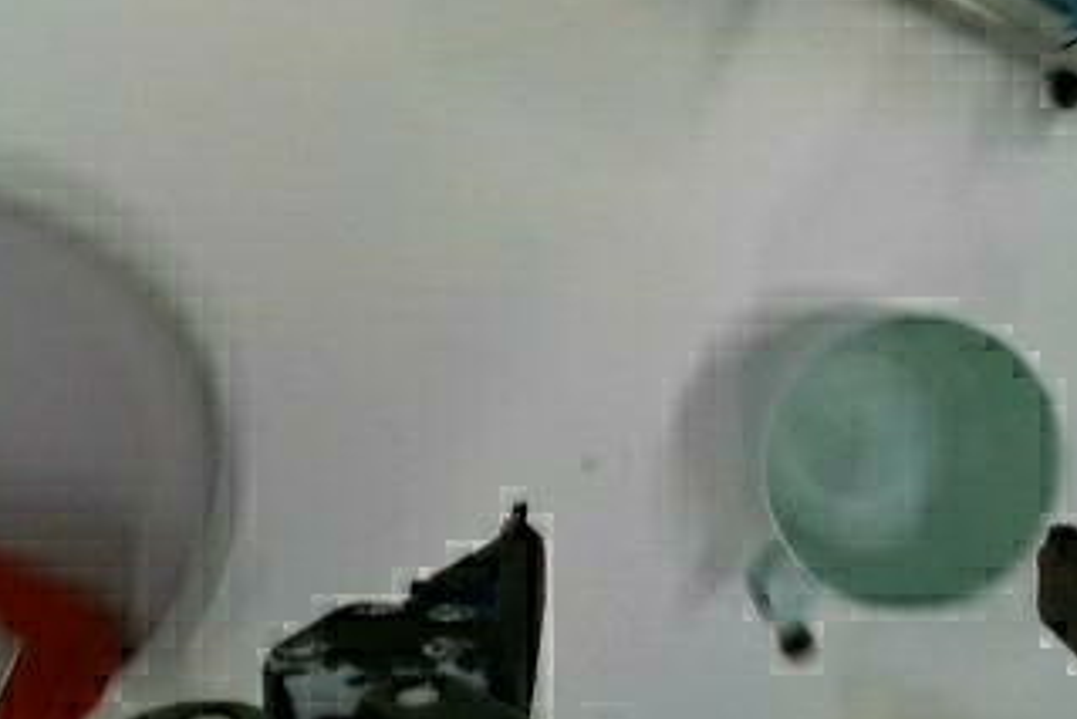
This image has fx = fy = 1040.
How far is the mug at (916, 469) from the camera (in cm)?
42.6
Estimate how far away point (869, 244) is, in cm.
45.7
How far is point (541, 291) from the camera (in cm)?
45.4
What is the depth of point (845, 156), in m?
0.462
